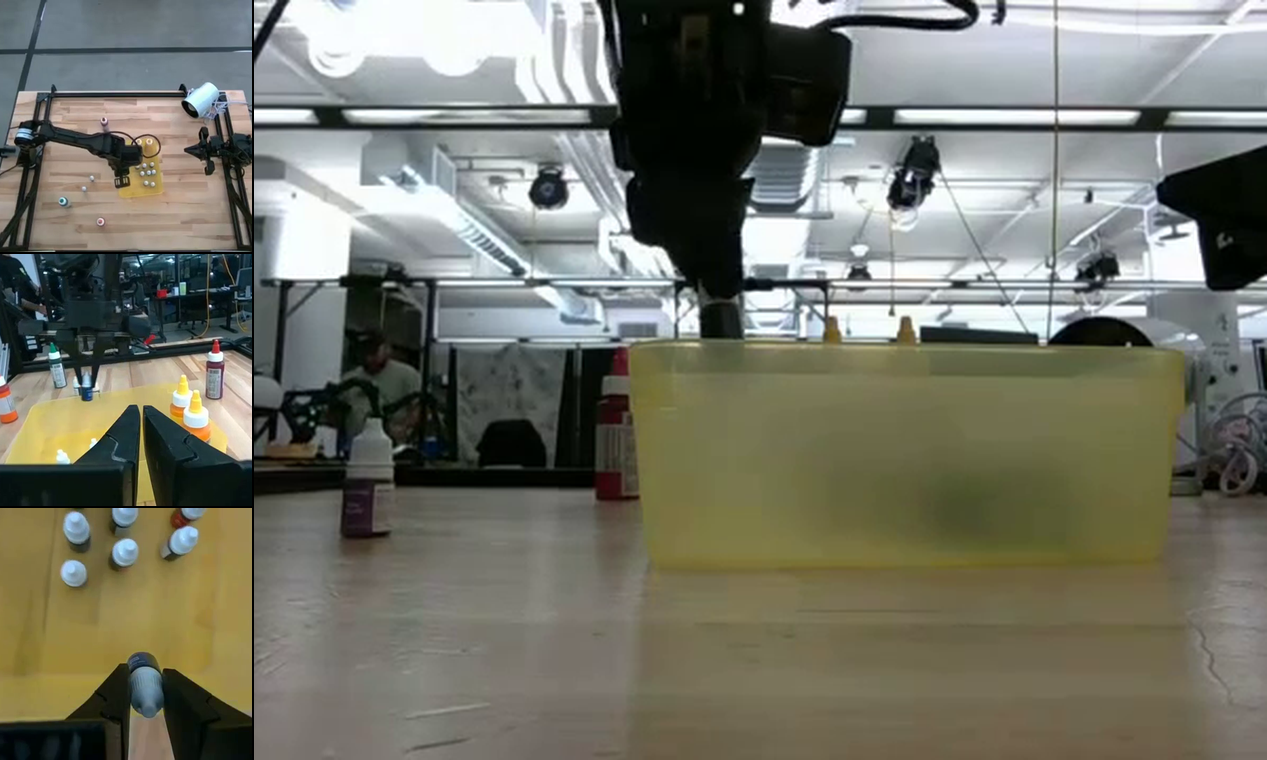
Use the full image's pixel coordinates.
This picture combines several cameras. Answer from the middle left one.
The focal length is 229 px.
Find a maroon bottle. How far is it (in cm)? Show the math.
Position in the image: (214, 371)
Edges: (214, 399), (215, 339)
Size in the image = sqrt((215 - 214)^2 + (399 - 339)^2) = 60 px
Physical size ≈ 12.0 cm
Distance = focal length * physical size / size in the image = 229 * 12.0 / 60 = 45.8 cm
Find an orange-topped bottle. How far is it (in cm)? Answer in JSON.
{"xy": [3, 396], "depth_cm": 45.0}
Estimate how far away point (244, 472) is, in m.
0.035
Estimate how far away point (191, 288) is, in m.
3.908
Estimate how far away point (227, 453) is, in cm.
32.4
